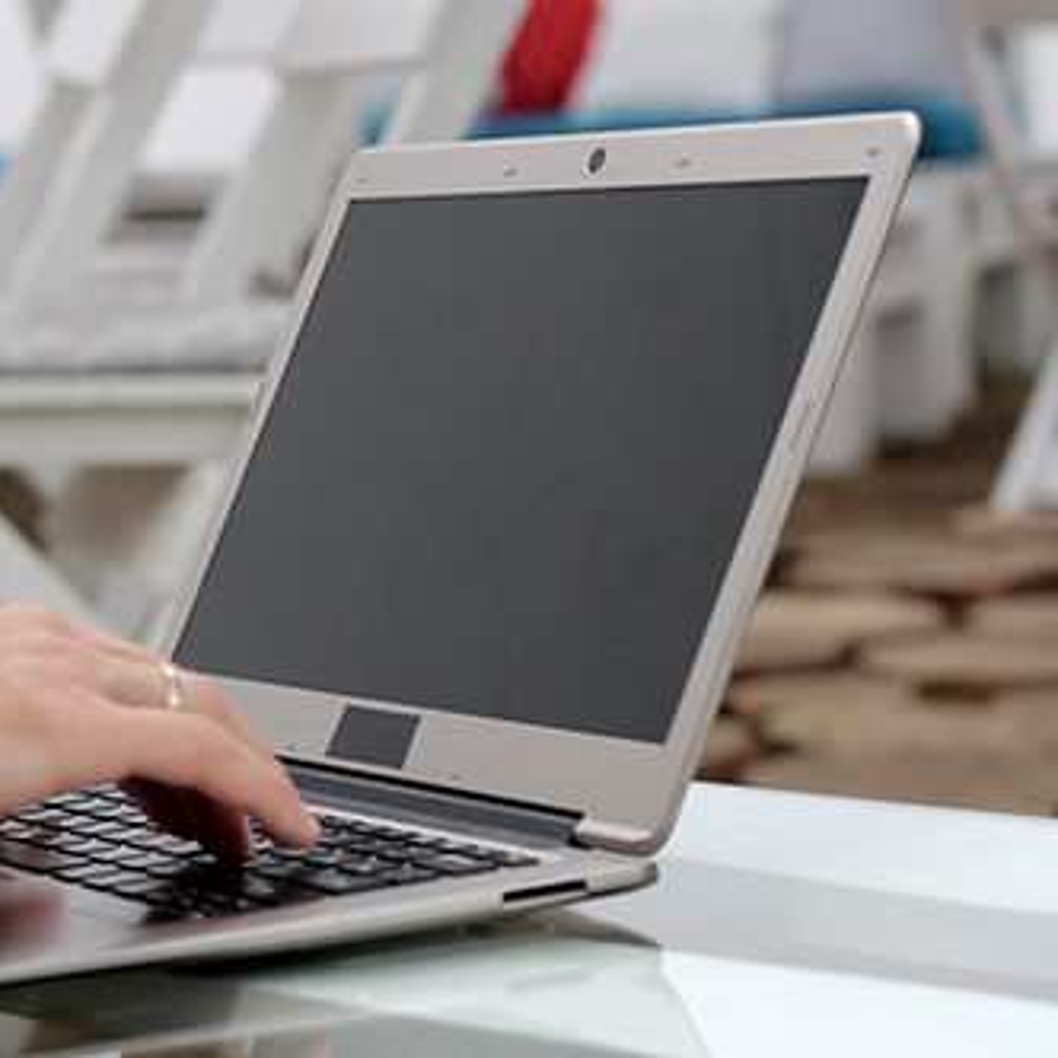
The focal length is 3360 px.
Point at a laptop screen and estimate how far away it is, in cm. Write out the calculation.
Location: (521, 447)
Edges: (234, 677), (865, 180)
Size in the image = sqrt((865 - 234)^2 + (677 - 180)^2) = 803 px
Real size ≈ 25.2 cm
Distance from the camera = focal length * real size / size in the image = 3360 * 25.2 / 803 = 105.4 cm
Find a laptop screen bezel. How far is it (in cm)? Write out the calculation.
Location: (540, 753)
Edges: (457, 791), (731, 129)
Size in the image = sqrt((731 - 457)^2 + (791 - 129)^2) = 716 px
Real size ≈ 21.7 cm
Distance from the camera = focal length * real size / size in the image = 3360 * 21.7 / 716 = 101.8 cm
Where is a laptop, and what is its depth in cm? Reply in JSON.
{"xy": [425, 565], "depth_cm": 106.5}
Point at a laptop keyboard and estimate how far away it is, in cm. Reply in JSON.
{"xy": [208, 877], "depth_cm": 92.0}
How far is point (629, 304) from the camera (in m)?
1.050
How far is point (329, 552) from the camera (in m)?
1.100
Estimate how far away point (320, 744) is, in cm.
107.0
